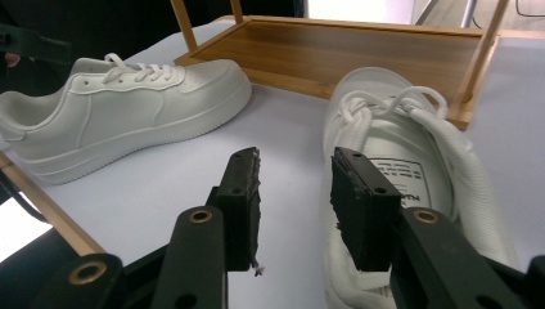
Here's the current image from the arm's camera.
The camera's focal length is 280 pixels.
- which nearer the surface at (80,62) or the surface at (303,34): the surface at (80,62)
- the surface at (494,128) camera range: 11 inches
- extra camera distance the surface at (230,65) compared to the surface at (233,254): 10 inches
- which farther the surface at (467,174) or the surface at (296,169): the surface at (296,169)
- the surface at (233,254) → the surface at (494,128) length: 12 inches
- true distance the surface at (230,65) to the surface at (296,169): 6 inches
